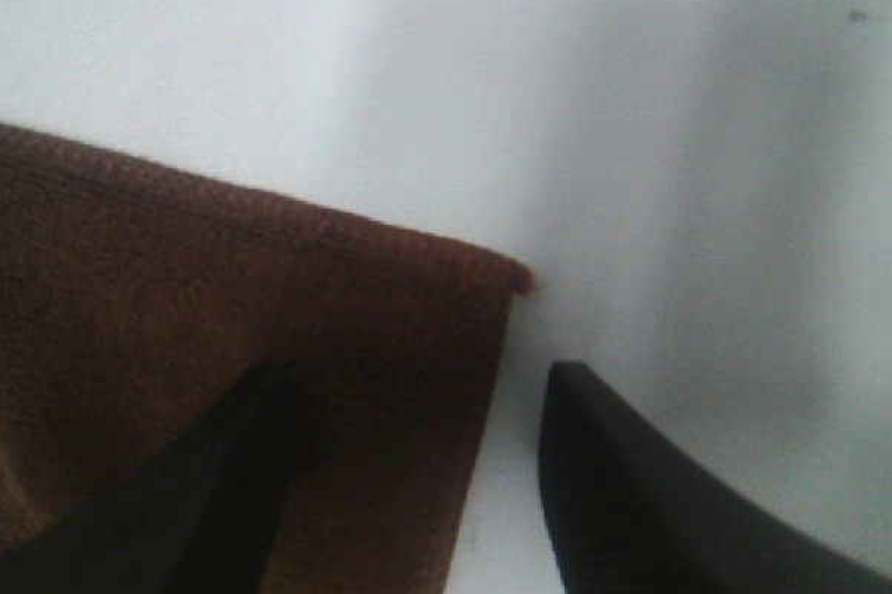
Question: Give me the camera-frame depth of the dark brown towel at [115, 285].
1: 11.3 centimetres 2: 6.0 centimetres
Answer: 1

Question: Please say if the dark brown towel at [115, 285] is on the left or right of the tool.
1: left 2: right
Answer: 1

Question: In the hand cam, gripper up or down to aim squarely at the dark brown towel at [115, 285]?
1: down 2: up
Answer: 2

